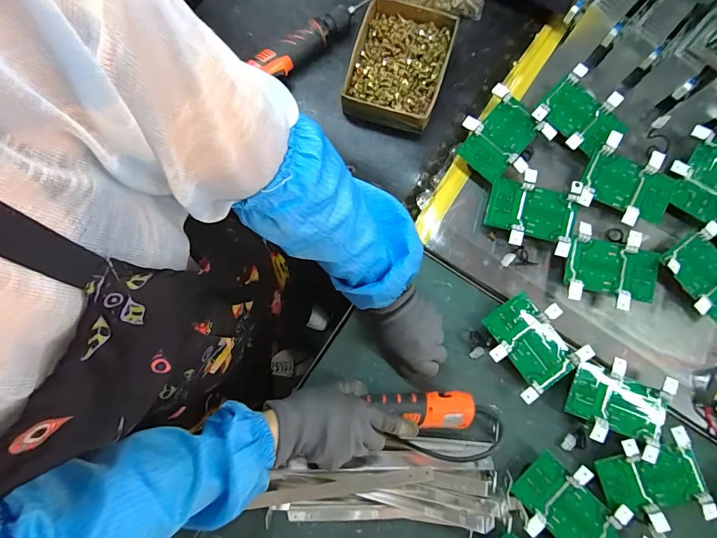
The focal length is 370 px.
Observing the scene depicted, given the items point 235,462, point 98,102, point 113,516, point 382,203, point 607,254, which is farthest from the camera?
point 607,254

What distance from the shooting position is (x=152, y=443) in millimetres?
335

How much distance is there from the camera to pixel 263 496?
0.490 meters

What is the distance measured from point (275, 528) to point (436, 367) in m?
0.304

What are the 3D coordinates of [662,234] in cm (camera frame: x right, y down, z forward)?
(44.0, -4.9, 53.7)

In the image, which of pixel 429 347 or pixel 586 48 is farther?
pixel 586 48

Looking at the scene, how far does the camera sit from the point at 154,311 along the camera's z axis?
0.825 ft

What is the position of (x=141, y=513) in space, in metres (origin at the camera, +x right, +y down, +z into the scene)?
(-0.172, 0.192, 0.293)

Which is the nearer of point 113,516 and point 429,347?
point 113,516

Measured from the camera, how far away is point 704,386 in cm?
50.6

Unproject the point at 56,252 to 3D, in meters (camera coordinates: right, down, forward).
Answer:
(-0.144, -0.008, 0.176)

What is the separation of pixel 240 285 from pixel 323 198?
9.08 inches

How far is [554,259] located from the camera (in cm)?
54.4

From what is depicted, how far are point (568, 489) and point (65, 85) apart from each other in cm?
60.9

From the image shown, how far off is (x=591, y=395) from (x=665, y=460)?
0.352 feet

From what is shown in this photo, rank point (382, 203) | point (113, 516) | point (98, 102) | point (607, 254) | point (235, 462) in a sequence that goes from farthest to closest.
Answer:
1. point (607, 254)
2. point (382, 203)
3. point (235, 462)
4. point (113, 516)
5. point (98, 102)

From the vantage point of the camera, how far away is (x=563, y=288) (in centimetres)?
53.4

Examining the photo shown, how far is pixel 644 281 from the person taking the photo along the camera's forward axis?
501 mm

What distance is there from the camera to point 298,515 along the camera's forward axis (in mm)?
491

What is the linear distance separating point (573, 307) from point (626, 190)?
7.02 inches

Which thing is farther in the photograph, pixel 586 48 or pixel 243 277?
pixel 586 48

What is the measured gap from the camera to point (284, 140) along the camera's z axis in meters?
0.265

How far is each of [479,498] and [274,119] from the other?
0.493m
